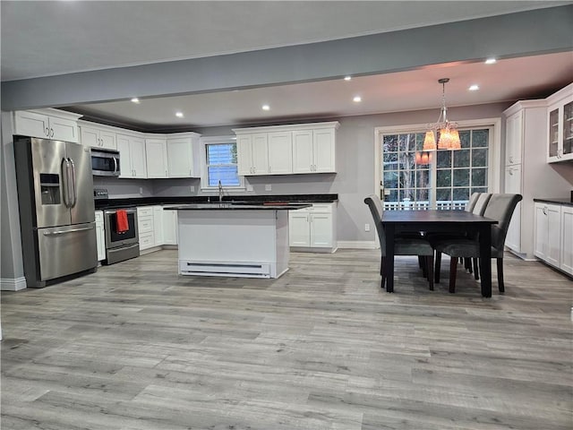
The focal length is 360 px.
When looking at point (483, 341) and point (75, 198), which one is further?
point (75, 198)

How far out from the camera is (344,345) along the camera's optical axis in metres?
2.48

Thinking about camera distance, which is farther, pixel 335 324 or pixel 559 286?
pixel 559 286

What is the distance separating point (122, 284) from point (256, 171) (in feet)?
10.0

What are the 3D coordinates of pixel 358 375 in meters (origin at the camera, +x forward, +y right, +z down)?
(2.08, 0.42, 0.93)

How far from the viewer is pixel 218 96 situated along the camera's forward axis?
15.4ft

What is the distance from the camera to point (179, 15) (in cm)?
249

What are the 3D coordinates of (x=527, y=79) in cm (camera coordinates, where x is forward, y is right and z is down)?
(426, 285, -160)

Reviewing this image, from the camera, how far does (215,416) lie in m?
1.75

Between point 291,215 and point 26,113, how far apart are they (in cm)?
382

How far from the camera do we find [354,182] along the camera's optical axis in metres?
6.29

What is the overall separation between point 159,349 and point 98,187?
174 inches

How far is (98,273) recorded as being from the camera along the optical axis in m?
4.82

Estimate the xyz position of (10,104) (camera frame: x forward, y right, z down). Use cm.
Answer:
(387, -297, -119)

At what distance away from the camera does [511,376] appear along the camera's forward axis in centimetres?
203

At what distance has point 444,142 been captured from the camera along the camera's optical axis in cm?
382

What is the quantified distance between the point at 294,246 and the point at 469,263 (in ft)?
8.98

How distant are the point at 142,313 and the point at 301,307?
1.42m

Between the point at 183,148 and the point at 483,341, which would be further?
the point at 183,148

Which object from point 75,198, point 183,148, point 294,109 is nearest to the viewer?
point 75,198

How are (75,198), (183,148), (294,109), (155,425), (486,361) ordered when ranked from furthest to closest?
(183,148), (294,109), (75,198), (486,361), (155,425)

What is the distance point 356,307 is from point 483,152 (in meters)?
4.03

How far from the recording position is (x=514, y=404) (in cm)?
178
